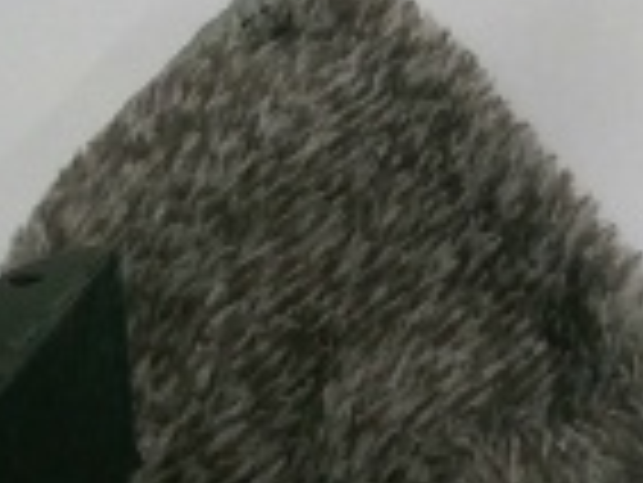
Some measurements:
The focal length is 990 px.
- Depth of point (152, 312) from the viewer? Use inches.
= 5.3
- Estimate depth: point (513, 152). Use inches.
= 5.9
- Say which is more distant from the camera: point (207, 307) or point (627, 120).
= point (627, 120)
